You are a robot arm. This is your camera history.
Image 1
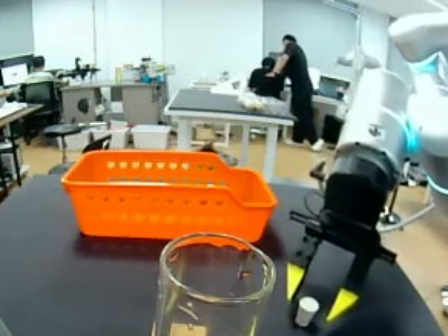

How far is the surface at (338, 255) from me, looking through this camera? 0.47 m.
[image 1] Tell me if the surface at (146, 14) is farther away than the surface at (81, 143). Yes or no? Yes.
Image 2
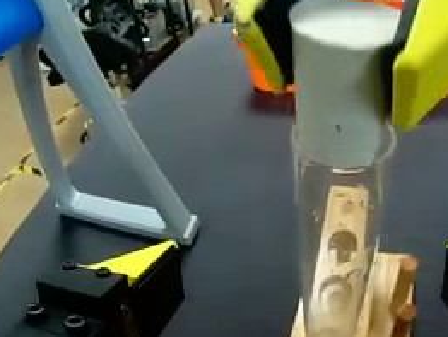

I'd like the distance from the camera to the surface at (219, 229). 0.32 m.
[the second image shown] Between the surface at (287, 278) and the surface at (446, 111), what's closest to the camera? The surface at (287, 278).
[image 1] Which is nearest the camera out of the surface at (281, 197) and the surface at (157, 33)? The surface at (281, 197).
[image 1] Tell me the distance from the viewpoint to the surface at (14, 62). 4.68 m.
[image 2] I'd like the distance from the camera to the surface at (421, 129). 0.36 m.
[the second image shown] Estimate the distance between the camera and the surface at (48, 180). 0.34 m.
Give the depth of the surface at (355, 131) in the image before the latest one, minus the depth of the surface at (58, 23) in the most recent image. 0.17 m.
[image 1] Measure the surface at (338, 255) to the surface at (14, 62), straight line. 5.97 m.
